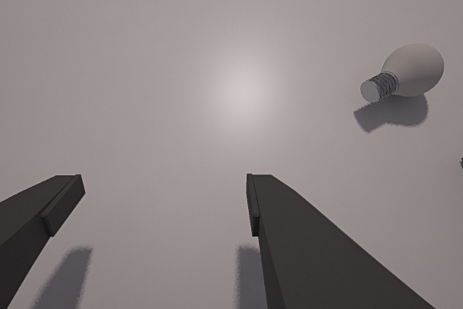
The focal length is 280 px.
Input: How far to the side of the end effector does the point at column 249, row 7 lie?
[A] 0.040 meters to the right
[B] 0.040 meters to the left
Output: A
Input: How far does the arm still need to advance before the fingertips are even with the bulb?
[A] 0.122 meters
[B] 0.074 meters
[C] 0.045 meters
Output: C
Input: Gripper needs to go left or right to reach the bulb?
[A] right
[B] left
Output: A
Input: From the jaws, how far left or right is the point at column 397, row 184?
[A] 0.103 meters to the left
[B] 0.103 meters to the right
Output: B
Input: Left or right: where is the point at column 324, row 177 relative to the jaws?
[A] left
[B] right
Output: B
